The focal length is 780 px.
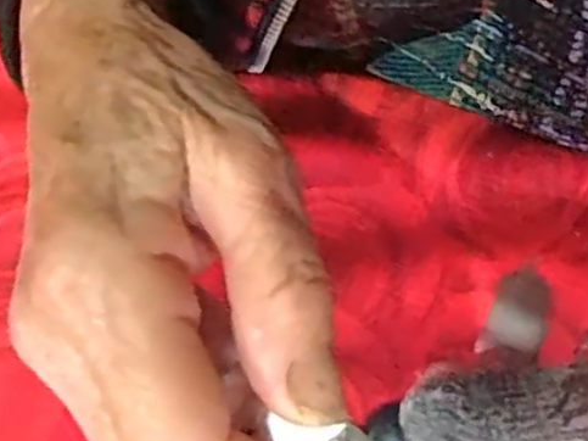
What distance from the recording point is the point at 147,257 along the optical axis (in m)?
0.15

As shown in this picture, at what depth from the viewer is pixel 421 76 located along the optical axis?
0.915 feet

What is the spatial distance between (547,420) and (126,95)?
107mm

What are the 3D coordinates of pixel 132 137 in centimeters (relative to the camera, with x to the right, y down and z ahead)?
(-3.2, -1.7, 16.2)

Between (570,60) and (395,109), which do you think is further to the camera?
(395,109)

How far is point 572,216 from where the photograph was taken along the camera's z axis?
0.857ft

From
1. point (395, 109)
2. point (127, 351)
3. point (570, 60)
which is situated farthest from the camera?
point (395, 109)

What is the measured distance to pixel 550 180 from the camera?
0.872ft

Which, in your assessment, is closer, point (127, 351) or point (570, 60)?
point (127, 351)

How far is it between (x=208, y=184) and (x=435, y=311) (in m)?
0.13

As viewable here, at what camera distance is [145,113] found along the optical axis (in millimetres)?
165

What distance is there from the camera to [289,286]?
0.15m

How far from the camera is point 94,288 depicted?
0.481 ft

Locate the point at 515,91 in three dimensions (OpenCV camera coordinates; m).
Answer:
(0.076, -0.044, 0.257)

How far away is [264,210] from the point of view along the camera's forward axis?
15.9 centimetres

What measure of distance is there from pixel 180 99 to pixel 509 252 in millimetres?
141

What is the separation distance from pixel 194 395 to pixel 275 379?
1.6 centimetres

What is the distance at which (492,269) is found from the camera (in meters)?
0.26

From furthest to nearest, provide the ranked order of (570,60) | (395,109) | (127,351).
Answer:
(395,109) > (570,60) > (127,351)

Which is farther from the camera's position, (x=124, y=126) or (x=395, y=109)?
(x=395, y=109)

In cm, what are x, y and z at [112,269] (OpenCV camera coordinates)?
(-3.2, 0.9, 14.8)

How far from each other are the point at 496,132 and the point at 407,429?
0.496 feet

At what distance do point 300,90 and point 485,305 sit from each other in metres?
0.10
